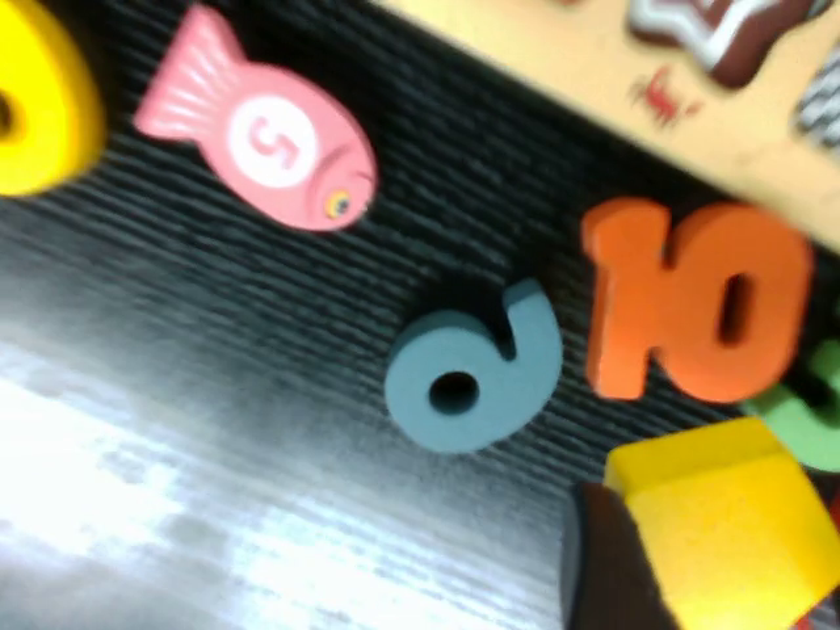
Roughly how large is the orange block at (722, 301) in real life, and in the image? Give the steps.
Physical span ≈ 4.1 cm
Edge pixels: (594, 297), (804, 305)
Span in the image = sqrt((804 - 594)^2 + (305 - 297)^2) = 210 px
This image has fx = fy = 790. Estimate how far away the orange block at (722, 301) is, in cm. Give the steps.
Distance from the camera = focal length * physical span / span in the image = 790 * 4.1 / 210 = 15.4 cm
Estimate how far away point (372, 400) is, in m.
0.176
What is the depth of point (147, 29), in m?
0.146
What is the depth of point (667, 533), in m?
0.116
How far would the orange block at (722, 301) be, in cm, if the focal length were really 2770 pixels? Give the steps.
Distance from the camera = focal length * physical span / span in the image = 2770 * 4.1 / 210 = 54.1 cm
